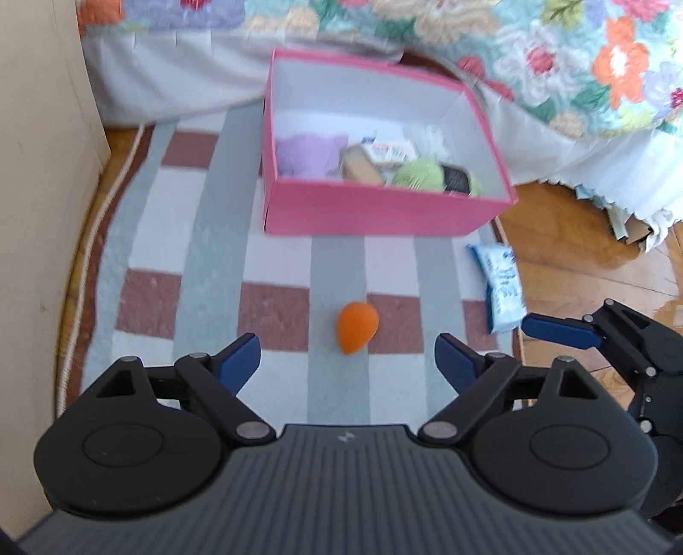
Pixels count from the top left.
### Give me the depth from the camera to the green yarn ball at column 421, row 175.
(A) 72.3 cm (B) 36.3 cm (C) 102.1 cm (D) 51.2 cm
B

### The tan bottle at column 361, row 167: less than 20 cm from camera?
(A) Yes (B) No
B

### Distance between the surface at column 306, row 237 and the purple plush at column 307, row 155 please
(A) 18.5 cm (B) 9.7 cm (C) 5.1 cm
B

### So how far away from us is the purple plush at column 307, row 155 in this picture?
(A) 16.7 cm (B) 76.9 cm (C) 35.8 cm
C

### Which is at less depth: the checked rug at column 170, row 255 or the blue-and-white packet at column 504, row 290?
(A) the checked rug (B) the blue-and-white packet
A

